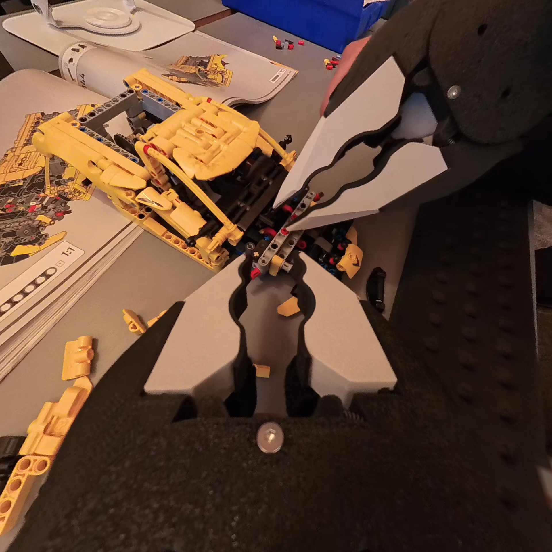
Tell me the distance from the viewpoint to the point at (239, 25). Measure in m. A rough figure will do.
It's roughly 0.42 meters from the lens.
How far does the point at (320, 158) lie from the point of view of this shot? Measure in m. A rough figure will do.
It's about 0.14 meters away.
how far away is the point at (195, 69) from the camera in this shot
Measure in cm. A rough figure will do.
Estimated at 33 centimeters.
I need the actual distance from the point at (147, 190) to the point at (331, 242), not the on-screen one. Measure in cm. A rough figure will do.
Approximately 14 centimeters.
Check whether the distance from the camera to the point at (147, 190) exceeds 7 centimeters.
Yes
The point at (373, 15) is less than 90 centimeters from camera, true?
Yes
